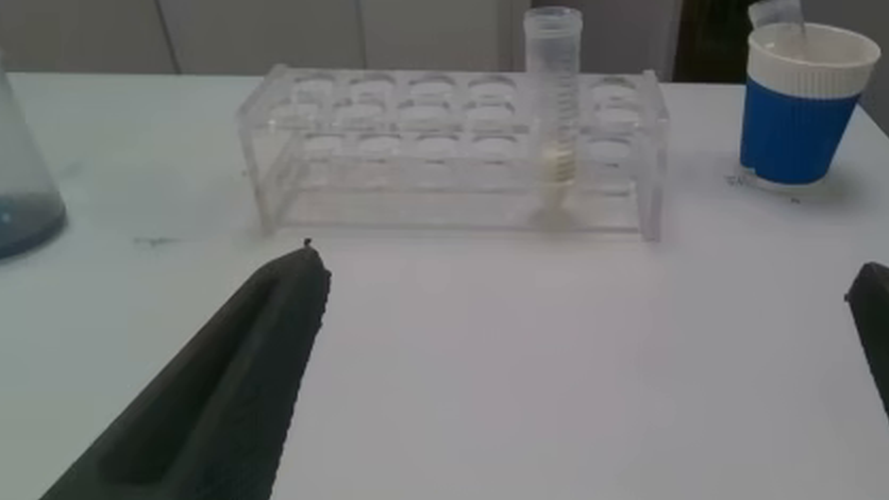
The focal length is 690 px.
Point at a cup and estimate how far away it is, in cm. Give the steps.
Position in the image: (813, 60)
Edge pixels: (803, 186), (816, 25)
Apparent span = √((816 - 803)² + (186 - 25)²) = 162 px
Real span ≈ 10.1 cm
Depth = focal length · real span / apparent span = 690 · 10.1 / 162 = 43.0 cm
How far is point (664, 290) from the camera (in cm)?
37.7
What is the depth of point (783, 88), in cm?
41.3
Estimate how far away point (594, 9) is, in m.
1.20
